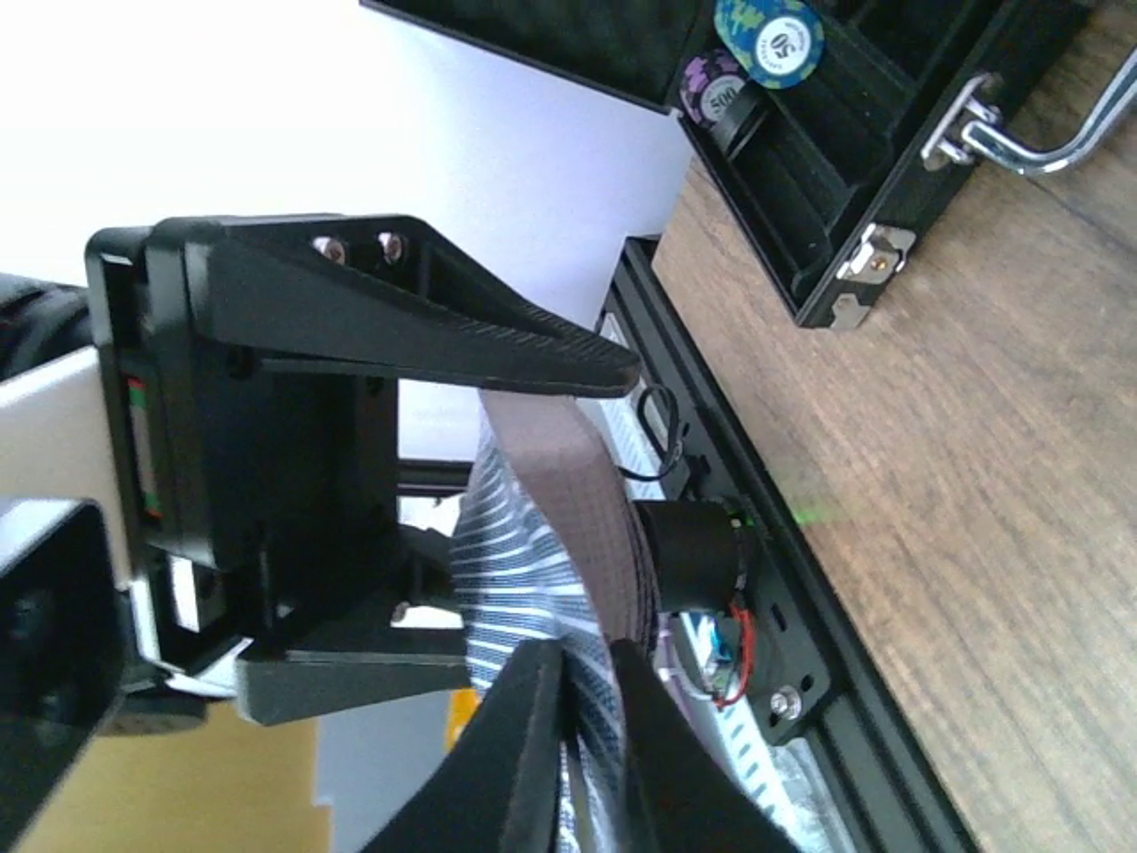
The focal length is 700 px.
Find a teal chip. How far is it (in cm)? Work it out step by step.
Position in the image: (775, 36)
Edge pixels: (723, 44), (823, 44)
Apparent size = 823 - 723 = 100 px
Physical size: about 5.4 cm
Distance from the camera = focal length * physical size / apparent size = 700 * 5.4 / 100 = 37.8 cm
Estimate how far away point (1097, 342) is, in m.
0.221
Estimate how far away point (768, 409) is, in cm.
38.9
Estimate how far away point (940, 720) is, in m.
0.268
